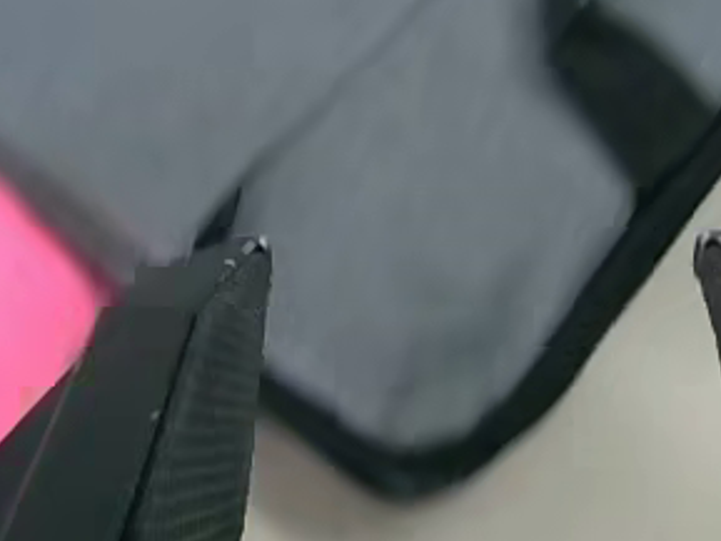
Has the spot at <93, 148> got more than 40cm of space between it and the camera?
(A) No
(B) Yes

A

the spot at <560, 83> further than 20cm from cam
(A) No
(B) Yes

B

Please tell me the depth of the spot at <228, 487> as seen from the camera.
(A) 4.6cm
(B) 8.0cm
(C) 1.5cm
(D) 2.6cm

B

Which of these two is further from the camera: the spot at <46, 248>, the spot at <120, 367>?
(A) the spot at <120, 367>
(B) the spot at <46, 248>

B

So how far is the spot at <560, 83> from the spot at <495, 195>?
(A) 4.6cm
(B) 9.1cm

A

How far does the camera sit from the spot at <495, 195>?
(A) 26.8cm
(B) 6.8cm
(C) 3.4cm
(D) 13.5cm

A

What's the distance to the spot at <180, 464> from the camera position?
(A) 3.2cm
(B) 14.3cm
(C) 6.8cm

C

